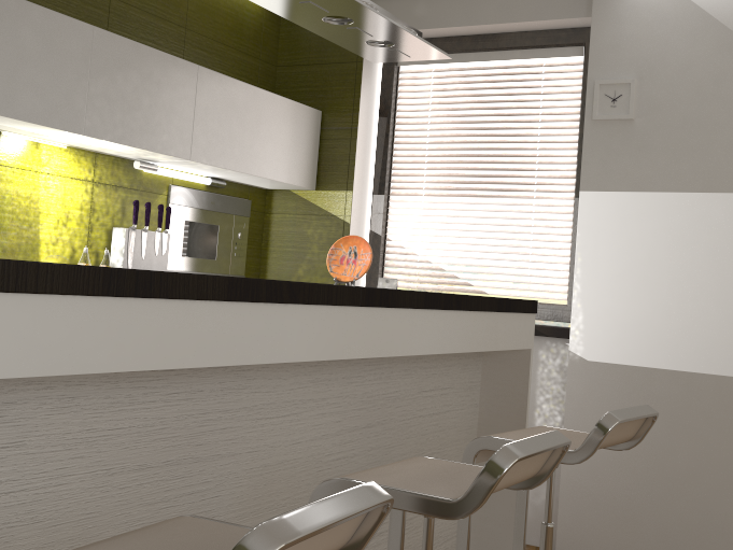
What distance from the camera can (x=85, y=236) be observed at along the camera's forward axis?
13.6ft

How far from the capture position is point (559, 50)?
15.5 feet

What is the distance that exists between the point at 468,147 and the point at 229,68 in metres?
1.32

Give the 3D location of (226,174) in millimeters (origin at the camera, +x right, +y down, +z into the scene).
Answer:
(-693, -496, 4696)

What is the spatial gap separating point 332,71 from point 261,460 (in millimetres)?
3009

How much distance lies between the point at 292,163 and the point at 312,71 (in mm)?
611

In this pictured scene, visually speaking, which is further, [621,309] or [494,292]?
[494,292]

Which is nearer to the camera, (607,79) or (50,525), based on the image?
(50,525)

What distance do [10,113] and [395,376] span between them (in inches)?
64.7

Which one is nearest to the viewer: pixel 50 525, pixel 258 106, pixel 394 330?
pixel 50 525

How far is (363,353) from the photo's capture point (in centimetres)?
264

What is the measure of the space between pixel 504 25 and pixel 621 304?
151 cm

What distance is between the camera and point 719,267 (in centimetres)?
405

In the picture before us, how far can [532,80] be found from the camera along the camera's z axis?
479 cm

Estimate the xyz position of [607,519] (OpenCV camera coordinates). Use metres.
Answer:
(1.05, 1.06, 4.22)

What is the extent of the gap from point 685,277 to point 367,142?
185cm

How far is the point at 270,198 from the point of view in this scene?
5.30 meters

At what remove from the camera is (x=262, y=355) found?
2213 mm

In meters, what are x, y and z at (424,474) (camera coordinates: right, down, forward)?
(0.13, 0.43, 2.10)

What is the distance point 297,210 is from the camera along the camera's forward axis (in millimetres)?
5204

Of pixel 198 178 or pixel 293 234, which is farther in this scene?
pixel 293 234

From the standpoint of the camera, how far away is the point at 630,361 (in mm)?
4205

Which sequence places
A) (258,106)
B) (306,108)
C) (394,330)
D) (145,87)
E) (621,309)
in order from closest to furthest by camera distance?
(394,330)
(145,87)
(621,309)
(258,106)
(306,108)
